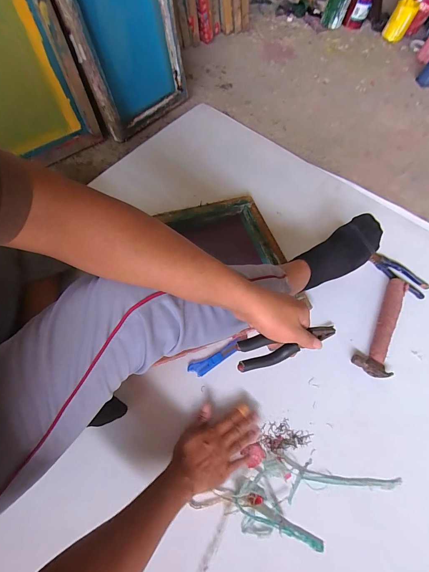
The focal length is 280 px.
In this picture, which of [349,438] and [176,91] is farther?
[176,91]

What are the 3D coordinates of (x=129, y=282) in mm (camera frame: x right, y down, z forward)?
(-96, -5, 309)

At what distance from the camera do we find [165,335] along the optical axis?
1.204 feet

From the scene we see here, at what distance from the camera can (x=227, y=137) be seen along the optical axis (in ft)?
2.896

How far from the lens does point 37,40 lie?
2.116ft

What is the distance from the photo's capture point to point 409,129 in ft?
3.439

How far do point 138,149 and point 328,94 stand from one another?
819 mm

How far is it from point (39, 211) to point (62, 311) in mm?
118

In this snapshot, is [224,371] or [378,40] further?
[378,40]

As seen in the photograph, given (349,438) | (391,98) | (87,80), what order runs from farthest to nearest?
1. (391,98)
2. (87,80)
3. (349,438)

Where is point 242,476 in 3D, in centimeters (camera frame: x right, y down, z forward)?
(5.0, 35.6, 55.8)

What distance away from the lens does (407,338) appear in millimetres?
697

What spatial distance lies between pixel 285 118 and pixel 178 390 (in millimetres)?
981

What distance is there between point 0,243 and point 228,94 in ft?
3.485

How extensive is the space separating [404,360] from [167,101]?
104.0 cm

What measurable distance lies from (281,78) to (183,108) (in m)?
0.421

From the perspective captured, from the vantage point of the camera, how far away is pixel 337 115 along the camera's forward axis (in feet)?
3.440

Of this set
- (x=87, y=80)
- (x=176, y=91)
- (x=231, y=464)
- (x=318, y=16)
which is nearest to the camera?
(x=231, y=464)

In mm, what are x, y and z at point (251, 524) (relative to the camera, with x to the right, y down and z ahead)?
(61, 412, 523)

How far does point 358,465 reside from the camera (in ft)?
1.935

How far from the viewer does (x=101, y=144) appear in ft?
2.818

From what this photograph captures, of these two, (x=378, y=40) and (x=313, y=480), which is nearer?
(x=313, y=480)

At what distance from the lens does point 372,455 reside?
1.968 ft
